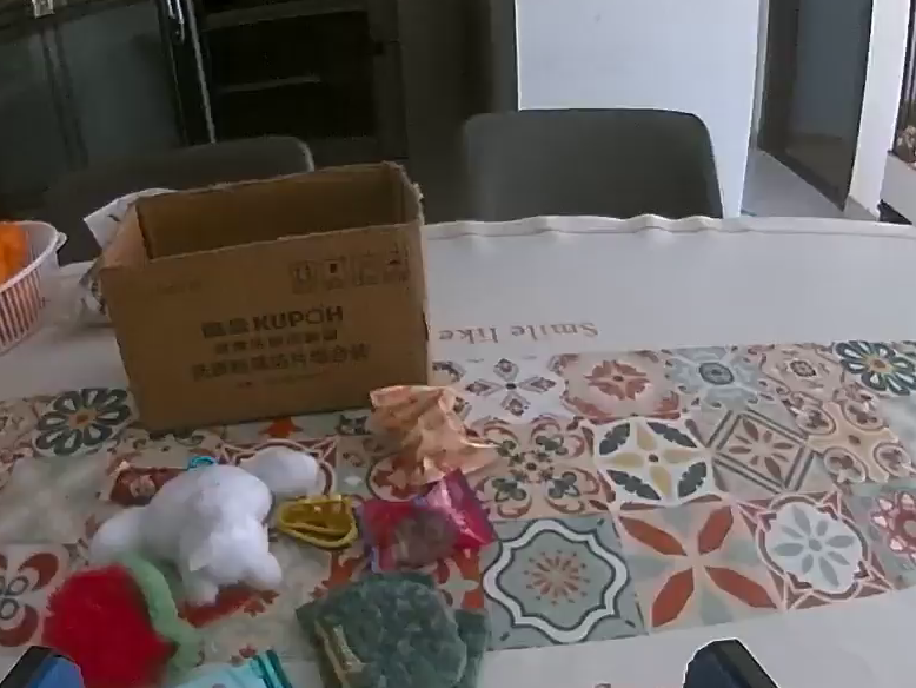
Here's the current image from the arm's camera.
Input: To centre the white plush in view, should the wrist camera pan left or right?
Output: left
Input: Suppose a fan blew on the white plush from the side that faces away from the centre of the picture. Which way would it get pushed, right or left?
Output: right
